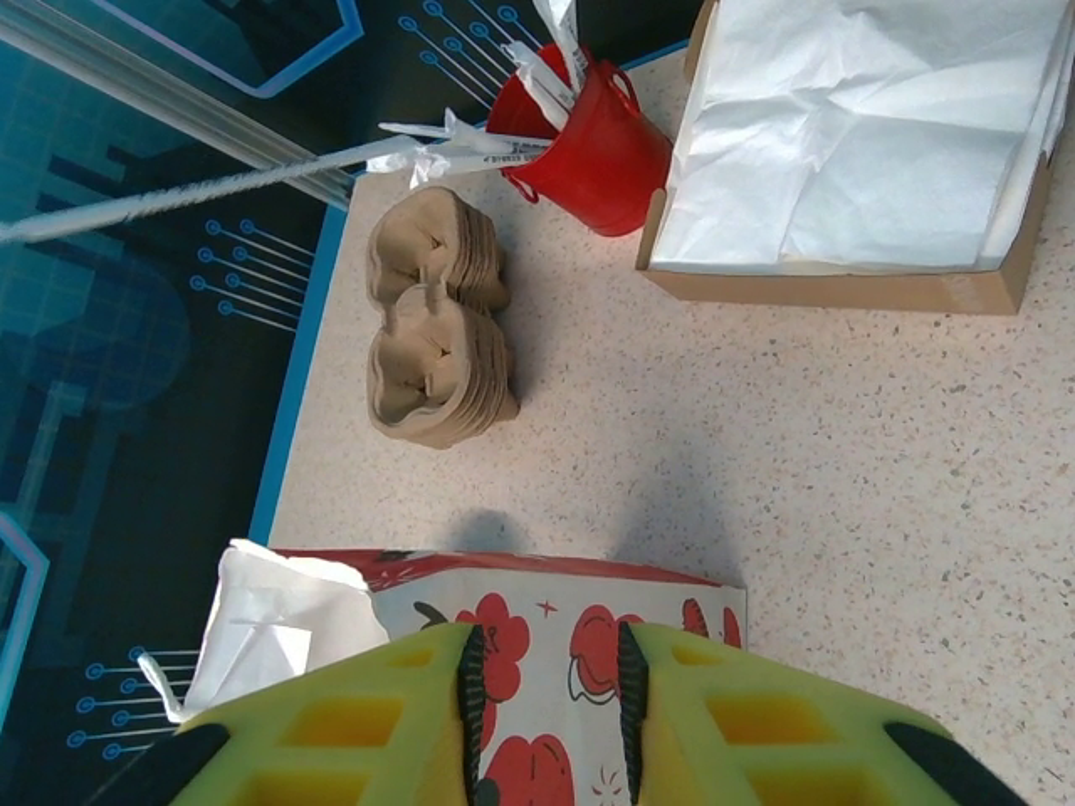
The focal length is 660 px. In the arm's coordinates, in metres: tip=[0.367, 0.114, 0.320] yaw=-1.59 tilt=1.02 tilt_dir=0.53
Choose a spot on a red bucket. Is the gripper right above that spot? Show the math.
Red bucket: at (602, 167)
Spot straight below the gripper: (967, 650)
Offset right in the picture ≈ -0.144 m
Offset up in the picture ≈ 0.320 m
Picture right, in the arm's axes = (cos(yaw), sin(yaw)) = (cos(-1.59), sin(-1.59)) = (-0.019, -1.000)
Picture up, in the arm's axes = (-sin(yaw), cos(yaw)) = (1.000, -0.019)
Move = offset right * picture right + offset up * picture up = -0.144 * (-0.019, -1.000) + 0.320 * (1.000, -0.019) = (0.323, 0.138) m
Target = tip + move = (0.367, 0.114) + (0.323, 0.138) = (0.690, 0.252) m
Length of the move = sqrt(0.323^2 + 0.138^2) = 0.351 m
Lined up (within 0.02 m)? 0.351 >= 0.02, so no
